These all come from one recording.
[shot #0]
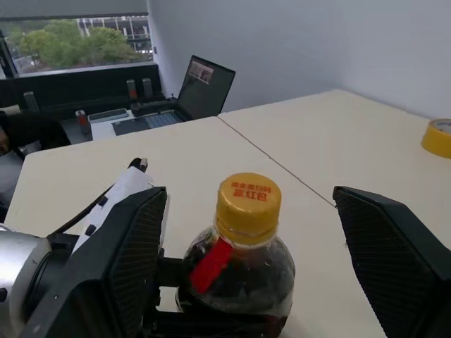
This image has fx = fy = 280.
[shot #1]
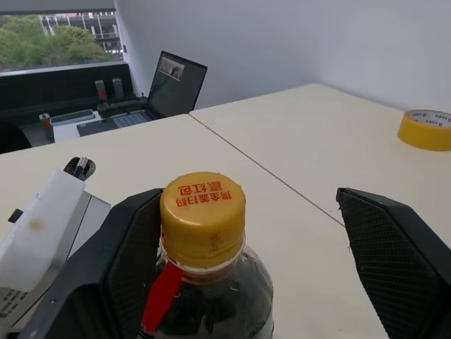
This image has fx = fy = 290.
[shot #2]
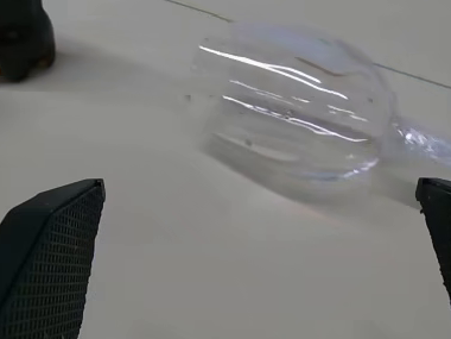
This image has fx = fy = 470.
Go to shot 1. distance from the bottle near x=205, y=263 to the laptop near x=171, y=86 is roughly 0.87 meters
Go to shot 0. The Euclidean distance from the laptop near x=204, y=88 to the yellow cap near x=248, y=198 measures 0.86 meters.
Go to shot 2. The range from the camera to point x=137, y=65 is 0.35 meters.
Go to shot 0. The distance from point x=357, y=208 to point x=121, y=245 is 0.07 meters.
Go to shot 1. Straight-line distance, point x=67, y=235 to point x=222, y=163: 0.34 meters.
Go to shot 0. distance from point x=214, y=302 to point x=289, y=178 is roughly 0.30 meters
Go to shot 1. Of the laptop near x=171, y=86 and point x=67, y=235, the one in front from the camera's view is point x=67, y=235.
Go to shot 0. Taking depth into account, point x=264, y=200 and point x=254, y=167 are 0.34 meters apart.
